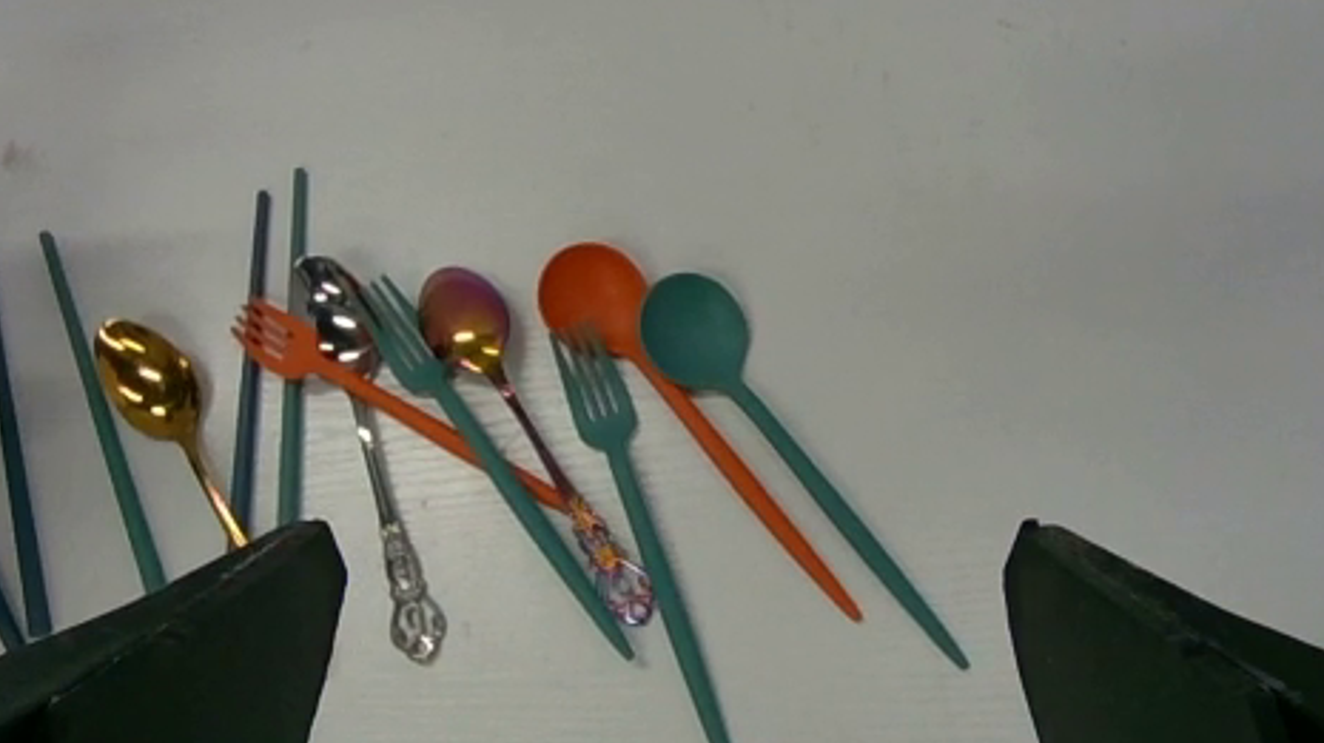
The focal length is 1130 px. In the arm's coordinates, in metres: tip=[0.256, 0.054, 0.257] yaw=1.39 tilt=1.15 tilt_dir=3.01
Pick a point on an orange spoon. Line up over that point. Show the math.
Orange spoon: at (590, 283)
Spot straight below the gripper: (766, 663)
Gap right in the picture ≈ -0.061 m
Gap up in the picture ≈ 0.141 m
Picture right, in the arm's axes = (cos(yaw), sin(yaw)) = (cos(1.39), sin(1.39)) = (0.180, 0.984)
Picture up, in the arm's axes = (-sin(yaw), cos(yaw)) = (-0.984, 0.180)
Move = gap right · picture right + gap up · picture up = -0.061 · (0.180, 0.984) + 0.141 · (-0.984, 0.180) = (-0.150, -0.035) m
New position = tip + move = (0.256, 0.054) + (-0.150, -0.035) = (0.106, 0.019) m
Distance to move = √((-0.150)² + (-0.035)²) = 0.154 m
Lined up already (within 0.02 m)? 0.154 ≥ 0.02, so no
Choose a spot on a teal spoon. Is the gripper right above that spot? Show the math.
Teal spoon: at (696, 331)
Spot straight below the gripper: (766, 663)
Gap right in the picture ≈ -0.022 m
Gap up in the picture ≈ 0.121 m
Picture right, in the arm's axes = (cos(yaw), sin(yaw)) = (cos(1.39), sin(1.39)) = (0.180, 0.984)
Picture up, in the arm's axes = (-sin(yaw), cos(yaw)) = (-0.984, 0.180)
Move = gap right · picture right + gap up · picture up = -0.022 · (0.180, 0.984) + 0.121 · (-0.984, 0.180) = (-0.123, 0.000) m
New position = tip + move = (0.256, 0.054) + (-0.123, 0.000) = (0.133, 0.054) m
Distance to move = √((-0.123)² + 0.000²) = 0.123 m
Lined up (within 0.02 m)? 0.123 ≥ 0.02, so no
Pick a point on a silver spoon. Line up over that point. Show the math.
Silver spoon: at (337, 297)
Spot straight below the gripper: (766, 663)
Gap right in the picture ≈ -0.161 m
Gap up in the picture ≈ 0.138 m
Picture right, in the arm's axes = (cos(yaw), sin(yaw)) = (cos(1.39), sin(1.39)) = (0.180, 0.984)
Picture up, in the arm's axes = (-sin(yaw), cos(yaw)) = (-0.984, 0.180)
Move = gap right · picture right + gap up · picture up = -0.161 · (0.180, 0.984) + 0.138 · (-0.984, 0.180) = (-0.165, -0.134) m
New position = tip + move = (0.256, 0.054) + (-0.165, -0.134) = (0.091, -0.080) m
Distance to move = √((-0.165)² + (-0.134)²) = 0.213 m
Lined up already (within 0.02 m)? 0.213 ≥ 0.02, so no
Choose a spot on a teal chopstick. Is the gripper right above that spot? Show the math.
Teal chopstick: at (135, 522)
Spot straight below the gripper: (766, 663)
Gap right in the picture ≈ -0.244 m
Gap up in the picture ≈ 0.056 m
Picture right, in the arm's axes = (cos(yaw), sin(yaw)) = (cos(1.39), sin(1.39)) = (0.180, 0.984)
Picture up, in the arm's axes = (-sin(yaw), cos(yaw)) = (-0.984, 0.180)
Move = gap right · picture right + gap up · picture up = -0.244 · (0.180, 0.984) + 0.056 · (-0.984, 0.180) = (-0.099, -0.230) m
New position = tip + move = (0.256, 0.054) + (-0.099, -0.230) = (0.157, -0.176) m
Distance to move = √((-0.099)² + (-0.230)²) = 0.250 m
Lined up (within 0.02 m)? 0.250 ≥ 0.02, so no
